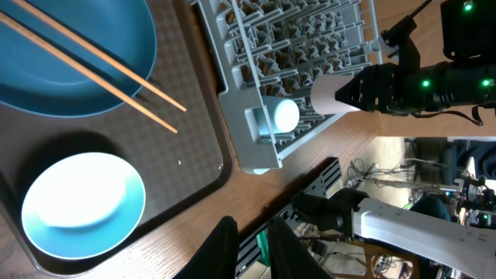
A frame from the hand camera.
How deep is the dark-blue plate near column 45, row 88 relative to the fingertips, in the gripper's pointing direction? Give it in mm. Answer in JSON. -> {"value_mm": 215}
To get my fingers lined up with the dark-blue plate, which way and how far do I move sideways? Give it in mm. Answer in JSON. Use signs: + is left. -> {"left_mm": 238}
